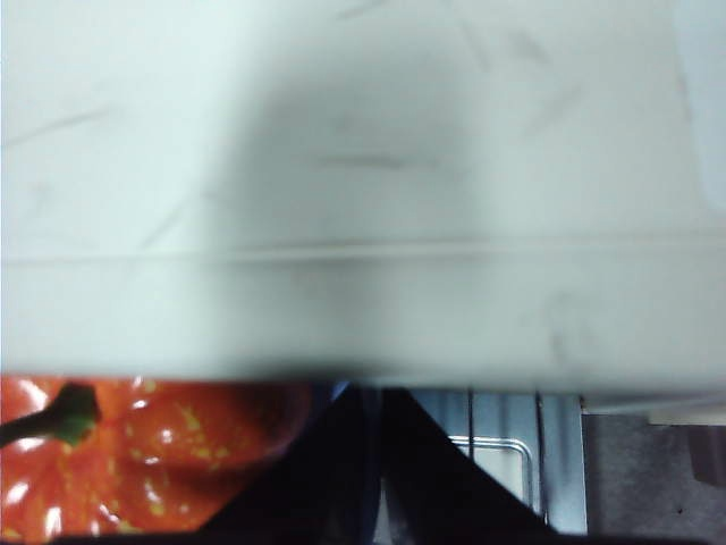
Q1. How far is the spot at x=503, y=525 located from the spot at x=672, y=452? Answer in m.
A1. 0.182 m.

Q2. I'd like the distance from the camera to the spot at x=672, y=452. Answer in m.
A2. 0.209 m.

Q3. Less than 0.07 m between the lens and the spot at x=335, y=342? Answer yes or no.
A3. Yes.

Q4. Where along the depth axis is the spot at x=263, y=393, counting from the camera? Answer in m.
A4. 0.103 m.

